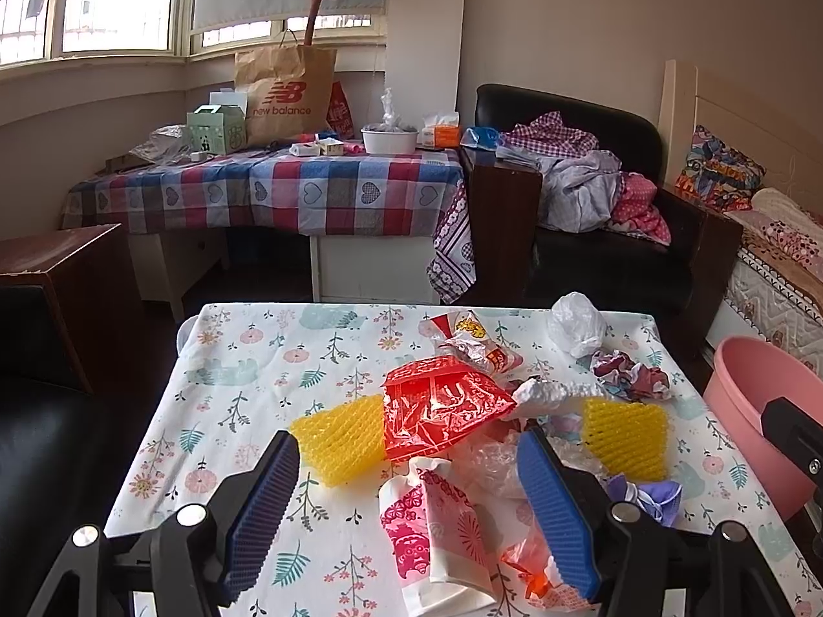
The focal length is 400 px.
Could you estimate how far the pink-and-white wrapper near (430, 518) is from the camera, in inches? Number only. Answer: 7.4
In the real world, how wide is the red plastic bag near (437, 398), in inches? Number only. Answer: 3.0
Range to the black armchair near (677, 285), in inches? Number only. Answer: 39.8
